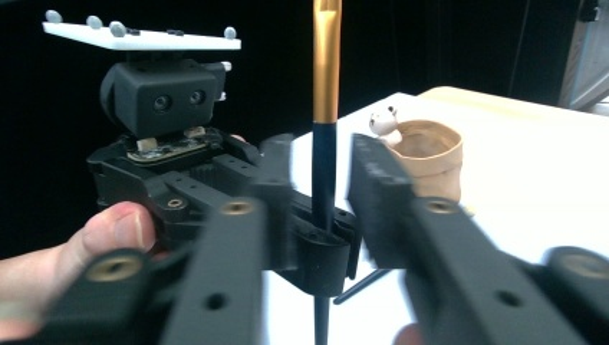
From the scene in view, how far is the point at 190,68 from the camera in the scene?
0.151m

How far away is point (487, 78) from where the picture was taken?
1.268 meters

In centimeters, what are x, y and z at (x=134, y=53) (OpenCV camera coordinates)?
(-7.7, -5.4, 14.1)

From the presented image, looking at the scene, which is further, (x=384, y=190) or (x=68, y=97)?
(x=68, y=97)

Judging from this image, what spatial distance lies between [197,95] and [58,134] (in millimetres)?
583

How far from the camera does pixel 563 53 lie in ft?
3.848

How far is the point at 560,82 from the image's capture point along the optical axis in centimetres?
123.3

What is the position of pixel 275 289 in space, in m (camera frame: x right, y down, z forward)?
(-0.025, 0.104, 0.278)

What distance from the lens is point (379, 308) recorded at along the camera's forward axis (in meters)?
0.240

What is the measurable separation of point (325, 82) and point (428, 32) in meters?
1.435

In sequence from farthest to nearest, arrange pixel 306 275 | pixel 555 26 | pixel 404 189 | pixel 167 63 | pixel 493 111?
pixel 555 26
pixel 493 111
pixel 167 63
pixel 306 275
pixel 404 189

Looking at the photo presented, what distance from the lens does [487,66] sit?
1.249m

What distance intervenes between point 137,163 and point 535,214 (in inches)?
12.48

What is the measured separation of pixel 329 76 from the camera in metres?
0.093

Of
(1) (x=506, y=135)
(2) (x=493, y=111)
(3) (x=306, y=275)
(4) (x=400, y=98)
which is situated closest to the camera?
(3) (x=306, y=275)

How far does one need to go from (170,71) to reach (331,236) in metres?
0.104

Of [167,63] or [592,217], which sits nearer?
[167,63]

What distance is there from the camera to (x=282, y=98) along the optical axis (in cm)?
86.1

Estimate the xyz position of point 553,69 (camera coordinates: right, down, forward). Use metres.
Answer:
(0.978, -0.404, 1.207)

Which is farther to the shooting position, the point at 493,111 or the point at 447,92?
the point at 447,92

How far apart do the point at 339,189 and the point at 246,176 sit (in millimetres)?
238

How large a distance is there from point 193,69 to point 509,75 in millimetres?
1419

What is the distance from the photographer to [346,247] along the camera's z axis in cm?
10.5
